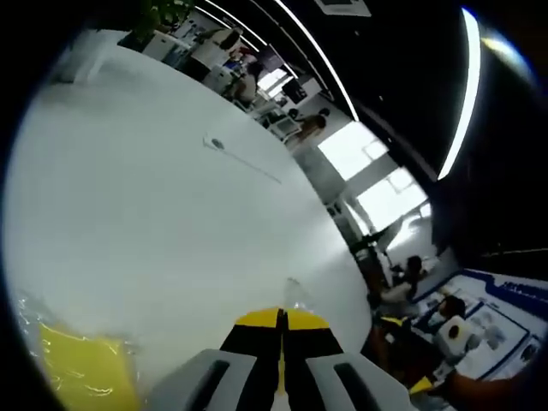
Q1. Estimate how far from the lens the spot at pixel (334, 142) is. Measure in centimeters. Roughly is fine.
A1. 492 centimeters

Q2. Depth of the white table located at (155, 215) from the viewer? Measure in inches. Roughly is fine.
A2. 7 inches

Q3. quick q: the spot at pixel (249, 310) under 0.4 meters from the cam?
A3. yes

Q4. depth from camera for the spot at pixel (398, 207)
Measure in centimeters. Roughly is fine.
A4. 387 centimeters

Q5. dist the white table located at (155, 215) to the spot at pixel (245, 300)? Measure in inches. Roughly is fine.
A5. 6 inches

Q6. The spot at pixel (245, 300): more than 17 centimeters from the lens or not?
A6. yes

